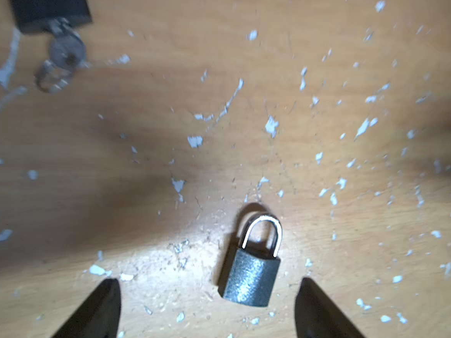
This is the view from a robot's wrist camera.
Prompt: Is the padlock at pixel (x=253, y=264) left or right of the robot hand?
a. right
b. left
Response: a

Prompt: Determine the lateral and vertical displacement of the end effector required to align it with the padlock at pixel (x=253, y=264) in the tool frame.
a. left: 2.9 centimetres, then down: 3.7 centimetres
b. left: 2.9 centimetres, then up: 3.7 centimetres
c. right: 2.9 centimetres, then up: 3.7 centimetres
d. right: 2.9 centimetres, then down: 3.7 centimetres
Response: d

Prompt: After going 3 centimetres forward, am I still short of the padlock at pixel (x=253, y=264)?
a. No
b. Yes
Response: b

